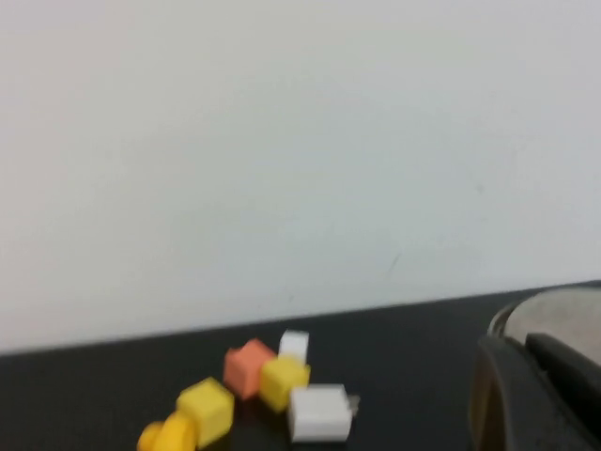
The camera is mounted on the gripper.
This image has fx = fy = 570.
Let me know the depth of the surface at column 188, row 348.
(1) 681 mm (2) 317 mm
1
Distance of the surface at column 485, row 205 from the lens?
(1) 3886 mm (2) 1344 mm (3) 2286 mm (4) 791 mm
4
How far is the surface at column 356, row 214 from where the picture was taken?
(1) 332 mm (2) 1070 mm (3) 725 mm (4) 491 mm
3
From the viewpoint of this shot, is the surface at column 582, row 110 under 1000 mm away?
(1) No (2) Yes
2
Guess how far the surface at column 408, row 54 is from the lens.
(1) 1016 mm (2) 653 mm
2
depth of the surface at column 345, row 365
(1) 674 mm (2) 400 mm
1
